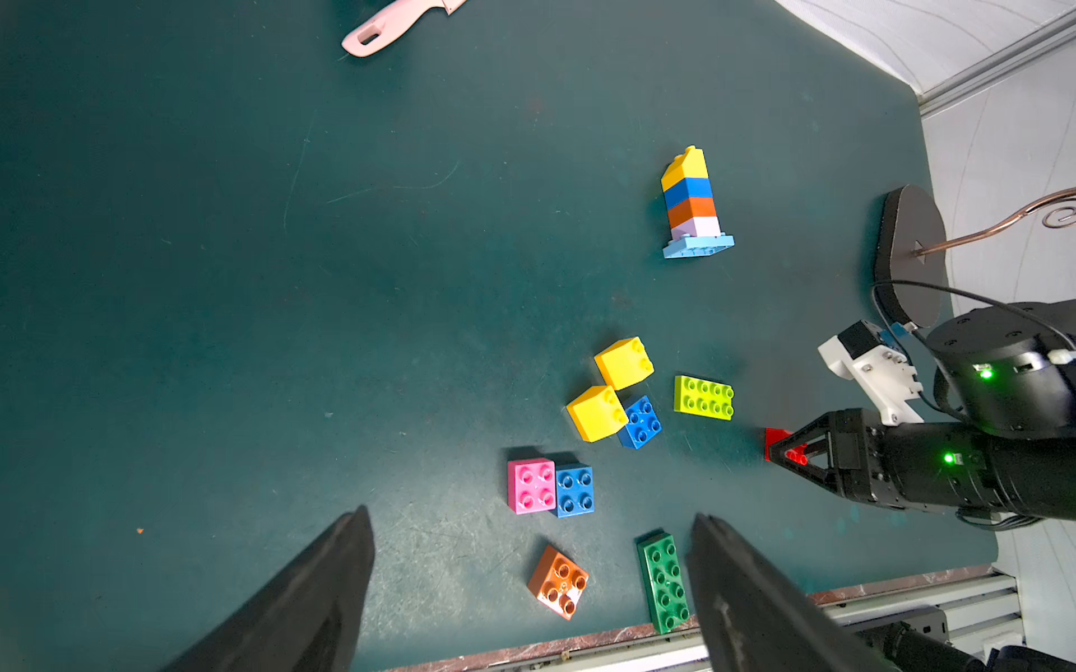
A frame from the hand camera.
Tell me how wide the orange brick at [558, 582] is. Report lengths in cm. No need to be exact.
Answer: 4 centimeters
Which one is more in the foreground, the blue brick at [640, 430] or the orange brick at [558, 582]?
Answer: the orange brick
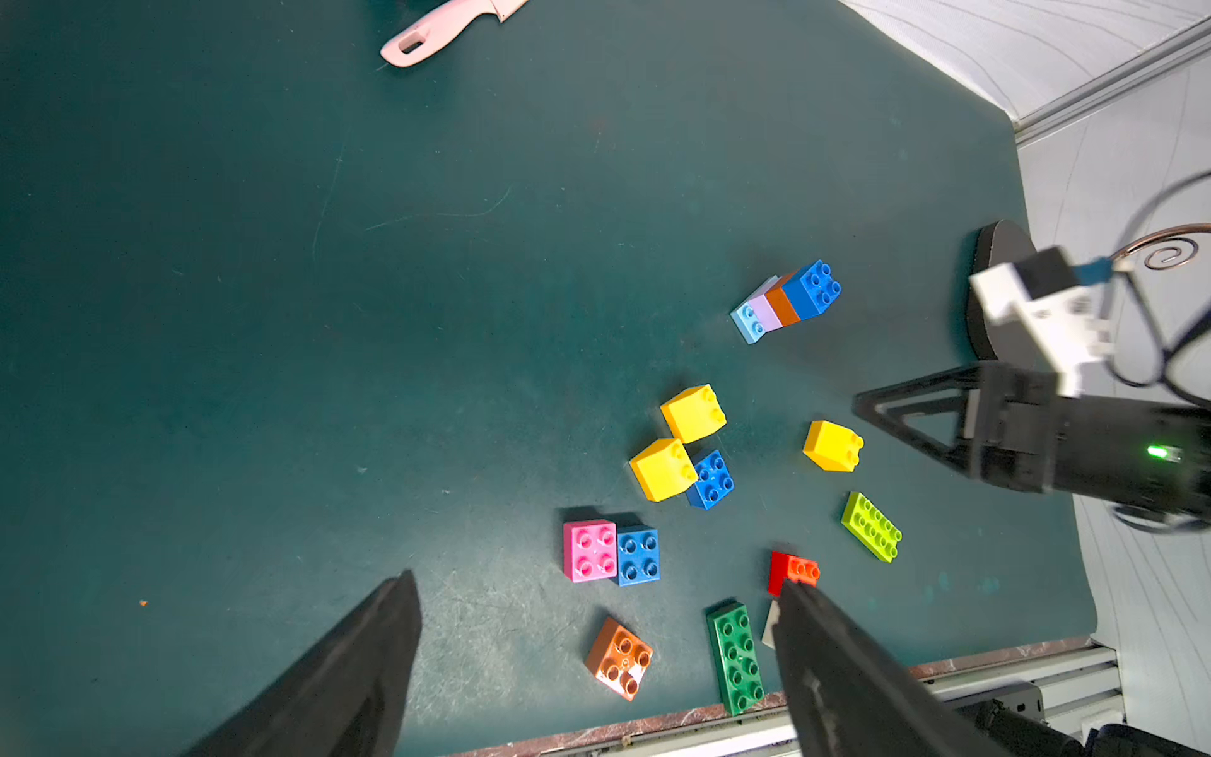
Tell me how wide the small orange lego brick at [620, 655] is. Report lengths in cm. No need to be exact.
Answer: 4 centimeters
